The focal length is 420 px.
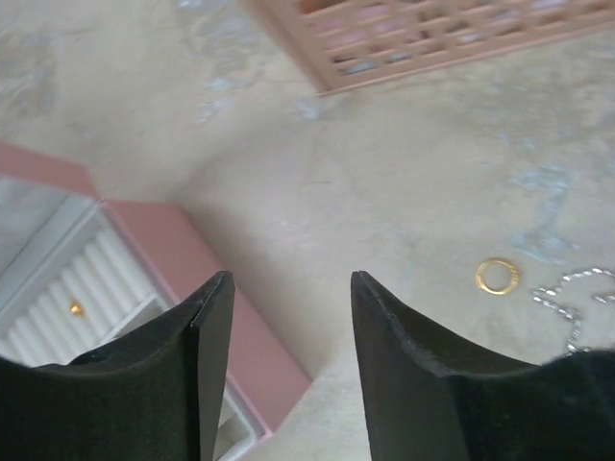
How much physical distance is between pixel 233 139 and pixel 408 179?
0.132 metres

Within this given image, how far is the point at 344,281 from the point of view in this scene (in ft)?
0.948

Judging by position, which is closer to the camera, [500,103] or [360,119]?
[500,103]

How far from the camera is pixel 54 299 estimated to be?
27.9cm

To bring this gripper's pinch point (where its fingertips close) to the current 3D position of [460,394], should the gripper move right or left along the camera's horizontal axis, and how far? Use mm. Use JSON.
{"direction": "right", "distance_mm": 24}

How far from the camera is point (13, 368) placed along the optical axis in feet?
0.124

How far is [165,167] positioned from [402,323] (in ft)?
0.916

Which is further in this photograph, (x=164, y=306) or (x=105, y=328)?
(x=105, y=328)

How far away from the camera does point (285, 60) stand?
11.75 inches

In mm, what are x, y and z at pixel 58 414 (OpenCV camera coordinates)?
(-27, 20, 44)

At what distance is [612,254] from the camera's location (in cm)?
24.3

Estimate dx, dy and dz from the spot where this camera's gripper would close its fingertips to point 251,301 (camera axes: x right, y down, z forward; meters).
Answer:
(-0.036, 0.035, 0.160)

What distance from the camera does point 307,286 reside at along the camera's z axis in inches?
11.69

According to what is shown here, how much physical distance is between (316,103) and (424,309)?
158 millimetres

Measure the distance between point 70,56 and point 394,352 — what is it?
0.393 m

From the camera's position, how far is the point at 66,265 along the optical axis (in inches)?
10.76

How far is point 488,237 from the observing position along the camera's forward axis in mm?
262

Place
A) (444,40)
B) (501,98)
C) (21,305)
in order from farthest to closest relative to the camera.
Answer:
1. (21,305)
2. (501,98)
3. (444,40)

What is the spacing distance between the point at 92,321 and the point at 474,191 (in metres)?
0.260

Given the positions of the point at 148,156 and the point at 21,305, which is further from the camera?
the point at 148,156

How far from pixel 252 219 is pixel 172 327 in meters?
0.219

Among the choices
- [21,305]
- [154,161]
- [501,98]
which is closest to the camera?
[501,98]

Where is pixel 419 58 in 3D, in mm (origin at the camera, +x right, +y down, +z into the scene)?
(67, -103, 252)

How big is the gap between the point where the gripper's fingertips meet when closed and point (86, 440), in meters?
0.102

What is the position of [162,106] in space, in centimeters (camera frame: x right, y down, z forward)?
(-11.5, -9.9, 32.9)

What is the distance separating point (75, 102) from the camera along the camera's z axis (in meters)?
0.355

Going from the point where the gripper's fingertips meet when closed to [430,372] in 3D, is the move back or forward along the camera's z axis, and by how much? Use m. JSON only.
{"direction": "back", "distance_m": 0.086}
